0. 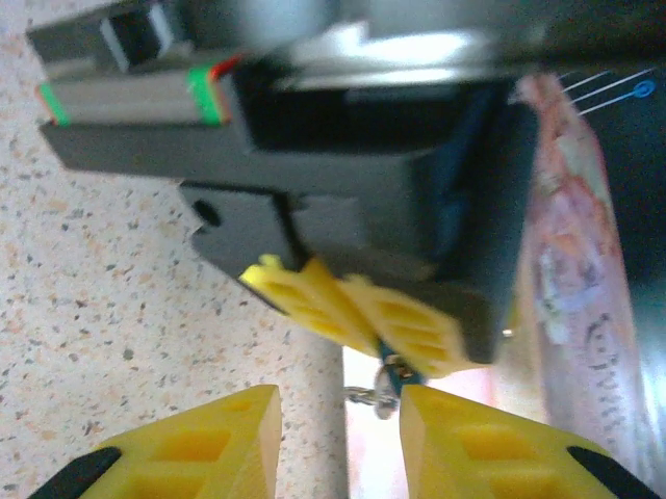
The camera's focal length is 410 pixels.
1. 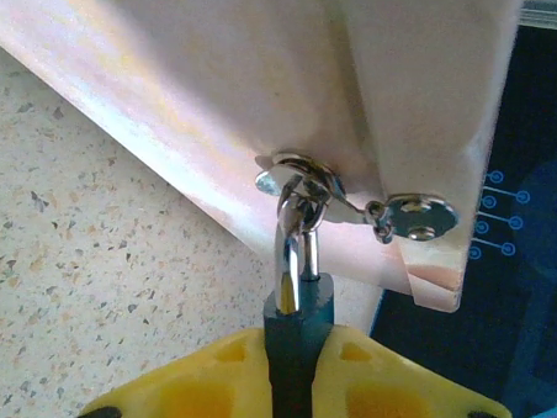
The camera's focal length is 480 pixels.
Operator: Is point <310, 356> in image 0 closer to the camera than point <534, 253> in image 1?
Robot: Yes.
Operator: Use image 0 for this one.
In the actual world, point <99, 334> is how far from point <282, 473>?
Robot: 4 inches.
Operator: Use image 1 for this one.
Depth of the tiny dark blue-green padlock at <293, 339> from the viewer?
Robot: 3 inches.
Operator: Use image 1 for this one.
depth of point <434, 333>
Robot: 26 inches.
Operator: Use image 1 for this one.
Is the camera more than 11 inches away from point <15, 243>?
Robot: No.
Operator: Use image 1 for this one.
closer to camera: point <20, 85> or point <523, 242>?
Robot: Point <20, 85>.
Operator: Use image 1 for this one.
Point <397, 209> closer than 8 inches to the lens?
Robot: Yes.
